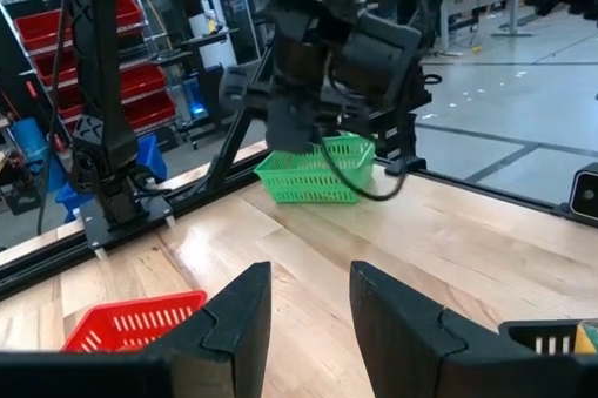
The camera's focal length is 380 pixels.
what side of the gripper is the red basket at [119, 326] on, horizontally speaking, in this image? left
Is the green basket at [300, 180] down or up from the red basket at [119, 326], going by the image? up
Looking at the picture, would you say the red basket at [119, 326] is left or right of the green basket at [300, 180]? left
is the green basket at [300, 180] farther from the camera than the red basket at [119, 326] or closer? one word please farther
